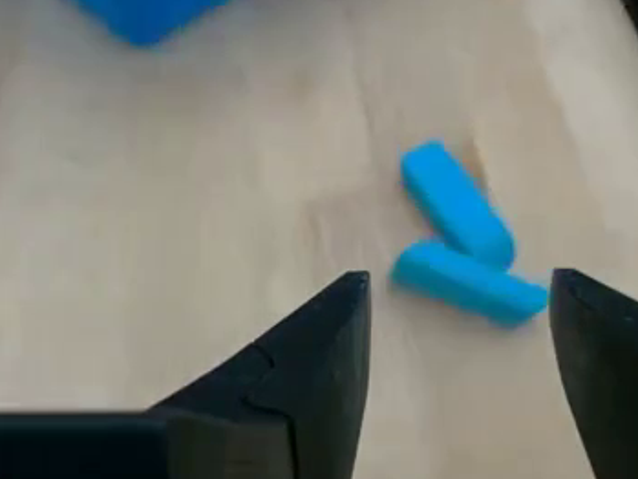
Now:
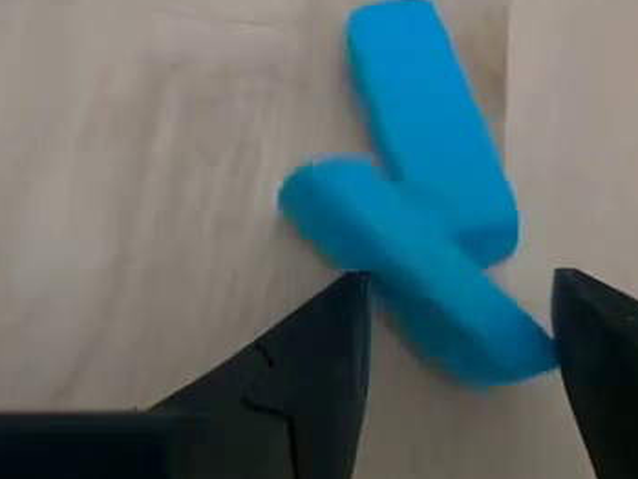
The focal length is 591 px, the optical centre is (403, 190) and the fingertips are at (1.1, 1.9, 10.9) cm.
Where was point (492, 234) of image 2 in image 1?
[505, 249]
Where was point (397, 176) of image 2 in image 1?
[455, 237]
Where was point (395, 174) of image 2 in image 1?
[453, 236]
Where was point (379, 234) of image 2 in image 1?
[449, 276]
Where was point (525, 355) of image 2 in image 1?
[542, 300]
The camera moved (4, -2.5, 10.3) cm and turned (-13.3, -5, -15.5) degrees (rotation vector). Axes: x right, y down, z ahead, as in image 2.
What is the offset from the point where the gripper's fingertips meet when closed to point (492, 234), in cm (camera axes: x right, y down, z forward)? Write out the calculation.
Same point in image 1: (505, 249)
Lens distortion: small
Without the rotation = (505, 249) rotated by (13.3, 5, 15.5) degrees = (557, 145)
Parallax in y = 145 - 234 = -89 px
Pixels from centre = 145 - 190 = -45 px
Depth = (focal length * move down - pixels from centre * move ahead) / parallax = (591 * (-2.5) - (-45) * 10.3) / (-89) = (-1477.5 - (-463.5)) / (-89) = -1014 / (-89) = 11.4 cm
Right of the camera = (x - centre x) * depth / focal length = (492 - 403) * 11.4 / 591 = 1.7 cm
Down from the camera = (y - centre y) * depth / focal length = (234 - 190) * 11.4 / 591 = 0.8 cm
From the fingertips = (right, down, depth) - fingertips = (1.7, 0.8, 11.4) - (1.1, 1.9, 10.9) = (0.6, -1.1, 0.5) cm
Is that point where the fingertips would close? maybe
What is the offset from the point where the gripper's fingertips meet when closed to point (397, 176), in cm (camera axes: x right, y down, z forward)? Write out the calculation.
Same point in image 1: (455, 237)
Lens distortion: small
Without the rotation = (455, 237) rotated by (13.3, 5, 15.5) degrees = (511, 120)
Parallax in x = 511 - 397 = 114 px
Pixels from centre = 511 - 403 = 108 px
Depth = (focal length * move right - pixels from centre * move ahead) / parallax = (591 * 4 - 108 * 10.3) / 114 = (2364 - 1112.4) / 114 = 1251.6 / 114 = 11.0 cm
Right of the camera = (x - centre x) * depth / focal length = (397 - 403) * 11.0 / 591 = -0.1 cm
Down from the camera = (y - centre y) * depth / focal length = (176 - 190) * 11.0 / 591 = -0.3 cm
From the fingertips = (right, down, depth) - fingertips = (-0.1, -0.3, 11.0) - (1.1, 1.9, 10.9) = (-1.2, -2.2, 0.1) cm
Is that point where the fingertips would close? no
